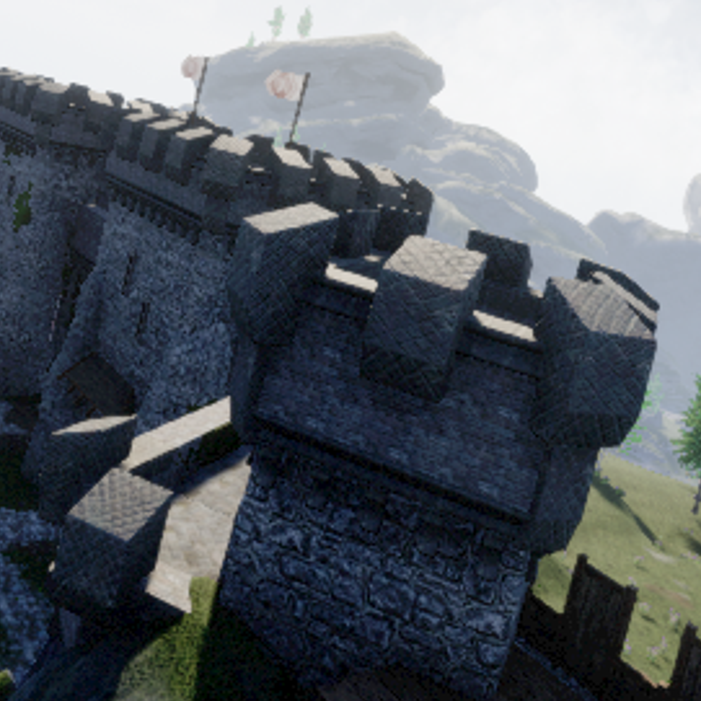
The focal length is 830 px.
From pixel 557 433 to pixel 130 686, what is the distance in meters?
8.16

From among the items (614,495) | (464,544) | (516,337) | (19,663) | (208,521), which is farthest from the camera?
(614,495)

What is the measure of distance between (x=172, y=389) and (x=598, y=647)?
20969 millimetres

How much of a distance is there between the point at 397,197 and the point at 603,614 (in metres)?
22.9

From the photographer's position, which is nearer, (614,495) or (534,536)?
(534,536)

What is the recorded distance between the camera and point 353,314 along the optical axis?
13577 millimetres

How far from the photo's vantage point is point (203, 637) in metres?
15.3

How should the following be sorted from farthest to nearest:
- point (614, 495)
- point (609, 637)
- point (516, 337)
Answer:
point (614, 495)
point (609, 637)
point (516, 337)

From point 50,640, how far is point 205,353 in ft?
45.2

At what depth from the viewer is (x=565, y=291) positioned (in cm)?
1253

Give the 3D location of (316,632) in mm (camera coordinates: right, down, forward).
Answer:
(-519, 4564, 15355)

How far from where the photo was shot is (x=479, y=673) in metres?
14.4

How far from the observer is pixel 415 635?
14.7 m

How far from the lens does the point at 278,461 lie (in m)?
15.0

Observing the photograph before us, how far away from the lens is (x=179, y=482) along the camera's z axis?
21714 mm

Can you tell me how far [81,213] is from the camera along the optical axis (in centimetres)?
4803

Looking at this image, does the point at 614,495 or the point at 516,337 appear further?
the point at 614,495

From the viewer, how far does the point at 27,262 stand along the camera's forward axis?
155 feet

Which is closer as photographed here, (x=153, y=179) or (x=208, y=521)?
(x=208, y=521)

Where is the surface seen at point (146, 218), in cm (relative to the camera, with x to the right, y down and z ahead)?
(-879, -586, 3580)

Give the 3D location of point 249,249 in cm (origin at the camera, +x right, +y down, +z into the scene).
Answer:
(-166, -174, 1383)

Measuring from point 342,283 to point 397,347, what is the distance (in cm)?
154

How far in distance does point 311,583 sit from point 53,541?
78.6ft
